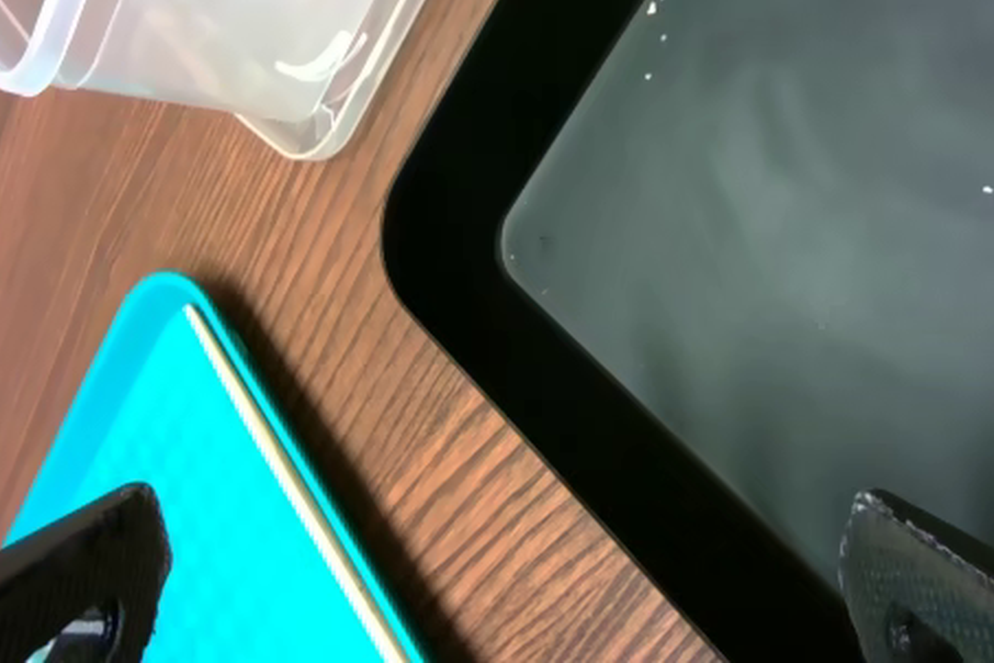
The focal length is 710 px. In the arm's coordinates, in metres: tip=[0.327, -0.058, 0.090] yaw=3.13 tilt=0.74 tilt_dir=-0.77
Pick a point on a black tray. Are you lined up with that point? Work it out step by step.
Black tray: pixel (837, 225)
Where the gripper would land, going straight down: (723, 423)
Error right in the image: about 0.027 m
Error up in the image: about 0.048 m
Image right, in the arm's axes = (cos(yaw), sin(yaw)) = (cos(3.13), sin(3.13)) = (-1.000, 0.012)
Image up, in the arm's axes = (-sin(yaw), cos(yaw)) = (-0.012, -1.000)
Move = error right * image right + error up * image up = 0.027 * (-1.000, 0.012) + 0.048 * (-0.012, -1.000) = (-0.028, -0.048) m
Goal = tip + move = (0.327, -0.058) + (-0.028, -0.048) = (0.299, -0.106) m
Distance to move = sqrt((-0.028)^2 + (-0.048)^2) = 0.056 m
Lined up (within 0.02 m)? 0.056 >= 0.02, so no
